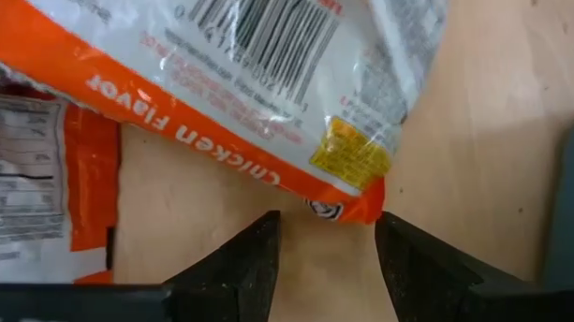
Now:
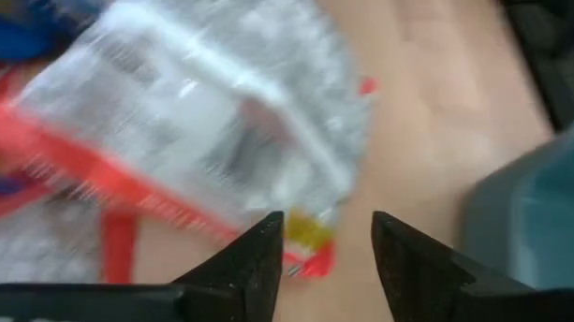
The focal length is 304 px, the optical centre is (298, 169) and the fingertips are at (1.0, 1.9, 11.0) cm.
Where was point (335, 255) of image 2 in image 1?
[387, 190]
